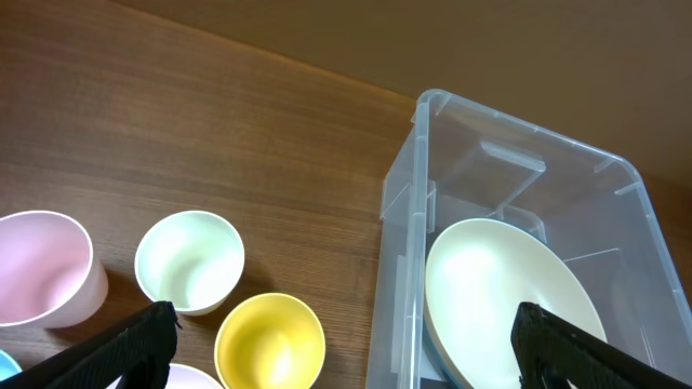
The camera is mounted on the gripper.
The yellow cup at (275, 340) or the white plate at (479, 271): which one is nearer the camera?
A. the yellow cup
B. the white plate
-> A
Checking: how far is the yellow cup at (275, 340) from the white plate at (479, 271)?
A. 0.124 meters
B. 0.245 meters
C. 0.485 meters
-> B
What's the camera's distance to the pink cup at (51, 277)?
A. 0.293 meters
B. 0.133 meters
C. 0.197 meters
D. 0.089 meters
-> A
